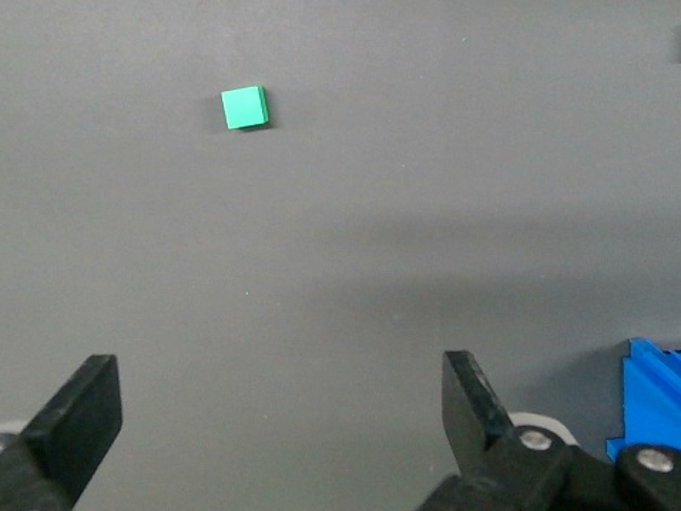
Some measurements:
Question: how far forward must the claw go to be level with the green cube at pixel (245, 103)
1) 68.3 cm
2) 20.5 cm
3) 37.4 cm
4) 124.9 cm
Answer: 3) 37.4 cm

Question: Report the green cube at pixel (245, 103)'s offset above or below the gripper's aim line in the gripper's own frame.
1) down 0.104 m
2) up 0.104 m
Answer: 2) up 0.104 m

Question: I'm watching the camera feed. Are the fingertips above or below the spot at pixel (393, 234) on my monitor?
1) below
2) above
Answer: 1) below

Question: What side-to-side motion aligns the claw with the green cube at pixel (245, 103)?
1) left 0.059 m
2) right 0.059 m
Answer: 1) left 0.059 m

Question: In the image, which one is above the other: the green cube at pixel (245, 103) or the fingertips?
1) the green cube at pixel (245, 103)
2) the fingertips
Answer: 1) the green cube at pixel (245, 103)

